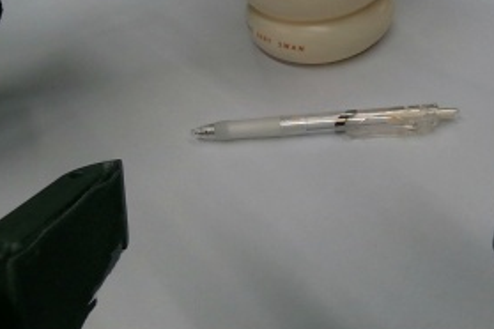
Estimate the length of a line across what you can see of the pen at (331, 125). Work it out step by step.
Real size: about 14.5 cm
Opposite edges: (195, 136), (455, 116)
Size in pixels = sqrt((455 - 195)^2 + (136 - 116)^2) = 261 px
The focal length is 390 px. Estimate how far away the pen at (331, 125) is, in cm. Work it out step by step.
Distance = focal length * real size / size in pixels = 390 * 14.5 / 261 = 21.7 cm
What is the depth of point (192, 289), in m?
0.17
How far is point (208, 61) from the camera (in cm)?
28.1
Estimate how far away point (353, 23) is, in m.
0.23
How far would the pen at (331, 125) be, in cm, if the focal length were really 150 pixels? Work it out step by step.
Distance = focal length * real size / size in pixels = 150 * 14.5 / 261 = 8.3 cm
